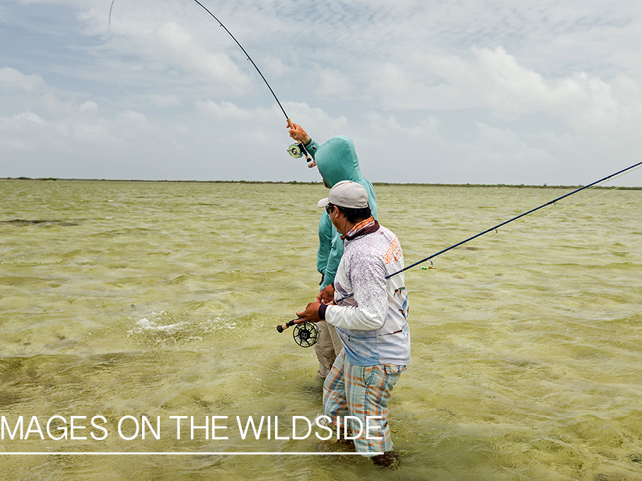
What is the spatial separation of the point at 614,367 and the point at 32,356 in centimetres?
591

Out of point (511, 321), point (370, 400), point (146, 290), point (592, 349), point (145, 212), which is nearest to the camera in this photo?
point (370, 400)

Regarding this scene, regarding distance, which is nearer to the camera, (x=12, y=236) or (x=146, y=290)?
(x=146, y=290)

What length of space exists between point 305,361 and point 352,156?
261 centimetres

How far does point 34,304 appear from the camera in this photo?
7.34m

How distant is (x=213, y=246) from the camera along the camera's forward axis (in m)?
13.2

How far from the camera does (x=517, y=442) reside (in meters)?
3.84

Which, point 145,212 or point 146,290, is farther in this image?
point 145,212

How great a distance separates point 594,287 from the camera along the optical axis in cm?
909

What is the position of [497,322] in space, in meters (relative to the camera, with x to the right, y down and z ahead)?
(2.30, 1.07, 6.98)

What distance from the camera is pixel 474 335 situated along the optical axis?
254 inches

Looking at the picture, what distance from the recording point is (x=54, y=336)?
6010mm

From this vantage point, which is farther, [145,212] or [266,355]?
[145,212]

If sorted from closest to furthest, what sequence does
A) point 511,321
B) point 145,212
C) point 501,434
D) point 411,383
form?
1. point 501,434
2. point 411,383
3. point 511,321
4. point 145,212

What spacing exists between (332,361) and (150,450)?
157 cm

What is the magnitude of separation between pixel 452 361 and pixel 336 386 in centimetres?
236

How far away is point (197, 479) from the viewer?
3.32 meters

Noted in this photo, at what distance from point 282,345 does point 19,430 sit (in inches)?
111

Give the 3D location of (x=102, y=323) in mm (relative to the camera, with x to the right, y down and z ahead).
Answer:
(-2761, 1046, 6587)

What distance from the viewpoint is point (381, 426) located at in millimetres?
3261

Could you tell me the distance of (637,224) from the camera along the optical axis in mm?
22095

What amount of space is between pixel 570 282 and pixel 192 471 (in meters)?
8.07

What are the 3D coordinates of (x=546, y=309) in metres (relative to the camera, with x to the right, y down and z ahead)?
(3.23, 0.98, 7.67)
